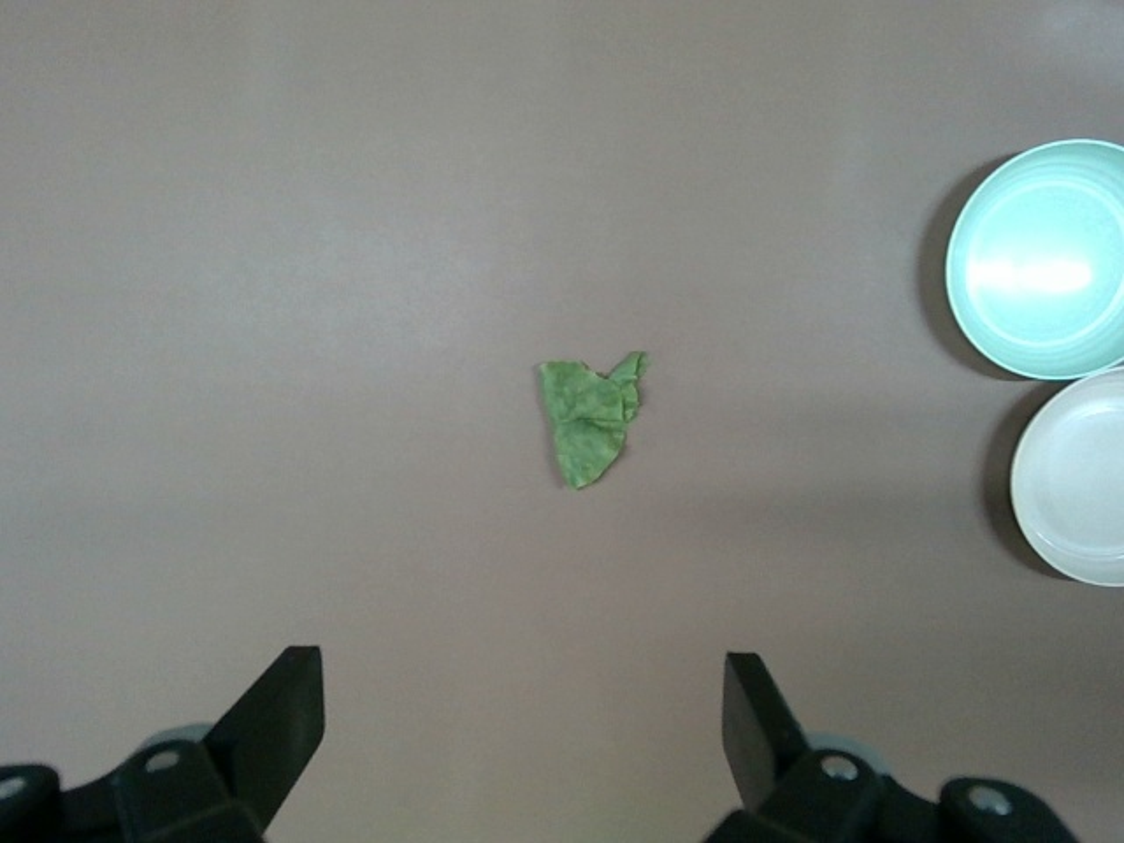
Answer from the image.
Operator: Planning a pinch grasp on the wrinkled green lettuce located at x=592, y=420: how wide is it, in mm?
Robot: around 79 mm
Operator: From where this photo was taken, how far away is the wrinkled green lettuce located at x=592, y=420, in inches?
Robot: around 24.4 in
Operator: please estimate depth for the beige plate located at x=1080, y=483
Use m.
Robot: around 0.616 m
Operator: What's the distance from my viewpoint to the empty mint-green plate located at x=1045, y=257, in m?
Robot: around 0.594 m
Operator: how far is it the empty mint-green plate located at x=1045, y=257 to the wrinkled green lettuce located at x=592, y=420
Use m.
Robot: around 0.424 m
